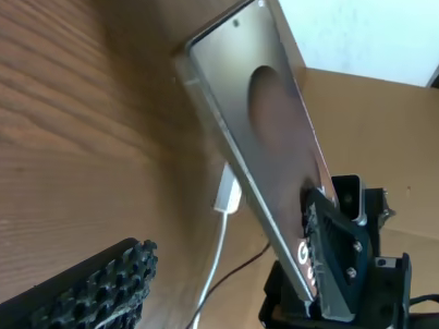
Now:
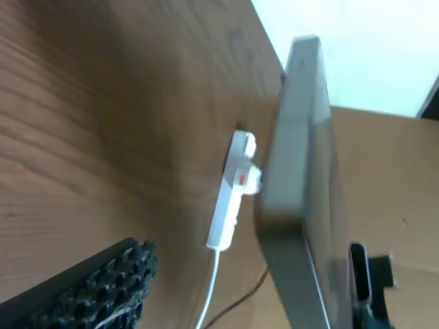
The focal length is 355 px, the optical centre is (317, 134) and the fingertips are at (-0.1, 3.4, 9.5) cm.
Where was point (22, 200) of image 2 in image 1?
[31, 156]
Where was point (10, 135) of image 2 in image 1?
[15, 88]
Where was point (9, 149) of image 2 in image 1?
[15, 103]
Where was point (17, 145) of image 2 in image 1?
[24, 99]
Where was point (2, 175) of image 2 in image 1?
[9, 130]
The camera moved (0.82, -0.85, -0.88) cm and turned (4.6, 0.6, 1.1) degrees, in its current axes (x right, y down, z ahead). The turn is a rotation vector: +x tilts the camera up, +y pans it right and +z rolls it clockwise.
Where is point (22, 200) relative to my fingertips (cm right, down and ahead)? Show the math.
Same point in image 1: (31, 156)
Lens distortion: small
Corrected for the turn = (31, 156) rotated by (-4.6, -0.6, -1.1) degrees = (23, 191)
Parallax in y = 191 - 200 = -9 px, too small to triangulate
Depth ≈ 25.4 cm
Right of the camera ≈ -21.4 cm
Down from the camera ≈ 4.9 cm
Offset = (right, down, depth) - fingertips = (-21.4, 4.9, 25.4) - (-0.1, 3.4, 9.5) = (-21.3, 1.5, 15.9) cm
Would the fingertips close on that exact spot? no
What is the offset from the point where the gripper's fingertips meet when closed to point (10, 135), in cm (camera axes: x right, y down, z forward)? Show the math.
Same point in image 1: (15, 88)
Lens distortion: small
Corrected for the turn = (15, 88) rotated by (-4.6, -0.6, -1.1) degrees = (10, 122)
Parallax in y = 122 - 135 = -13 px
Pixels from centre = 122 - 134 = -12 px
Depth = (focal length × move down - pixels from centre × move ahead) / parallax = (355 × (-0.85) - (-12) × (-0.88)) / (-13) = (-301.75 - 10.56) / (-13) = -312.31 / (-13) = 24.0 cm
Right of the camera ≈ -21.1 cm
Down from the camera ≈ 0.1 cm
Offset = (right, down, depth) - fingertips = (-21.1, 0.1, 24.0) - (-0.1, 3.4, 9.5) = (-21.0, -3.3, 14.5) cm
Would the fingertips close on that exact spot? no
